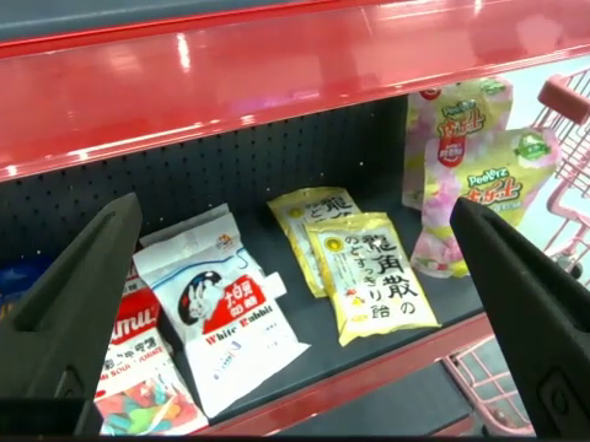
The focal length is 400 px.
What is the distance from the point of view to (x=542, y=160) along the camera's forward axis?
0.51m

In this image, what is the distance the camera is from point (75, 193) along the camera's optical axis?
19.37 inches

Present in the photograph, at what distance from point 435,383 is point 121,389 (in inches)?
26.97

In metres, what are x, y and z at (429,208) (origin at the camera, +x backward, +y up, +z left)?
(-0.511, 0.016, -0.165)

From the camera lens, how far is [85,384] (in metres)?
0.09

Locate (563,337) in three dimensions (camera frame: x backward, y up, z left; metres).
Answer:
(-0.083, -0.023, -0.053)

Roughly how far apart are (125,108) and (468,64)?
0.15 meters

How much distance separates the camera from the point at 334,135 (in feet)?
2.04

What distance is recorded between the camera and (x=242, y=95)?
151mm

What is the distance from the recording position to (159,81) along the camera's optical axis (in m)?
0.14

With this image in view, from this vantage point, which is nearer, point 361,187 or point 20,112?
point 20,112

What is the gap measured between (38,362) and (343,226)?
0.54 metres

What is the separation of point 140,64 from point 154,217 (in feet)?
1.51

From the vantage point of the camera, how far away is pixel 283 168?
619 millimetres

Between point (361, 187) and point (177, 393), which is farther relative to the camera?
point (361, 187)

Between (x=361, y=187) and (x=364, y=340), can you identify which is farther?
(x=361, y=187)

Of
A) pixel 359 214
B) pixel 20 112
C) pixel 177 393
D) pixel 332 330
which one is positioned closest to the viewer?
pixel 20 112

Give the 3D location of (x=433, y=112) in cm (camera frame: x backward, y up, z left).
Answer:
(-59.9, 15.7, -19.8)

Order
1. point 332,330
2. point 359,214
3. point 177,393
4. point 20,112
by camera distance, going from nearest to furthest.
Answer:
point 20,112, point 177,393, point 332,330, point 359,214

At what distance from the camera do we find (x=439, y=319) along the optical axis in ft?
1.77

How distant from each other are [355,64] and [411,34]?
0.089ft

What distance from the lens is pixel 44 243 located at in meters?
0.51

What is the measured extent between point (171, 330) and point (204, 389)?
0.08m
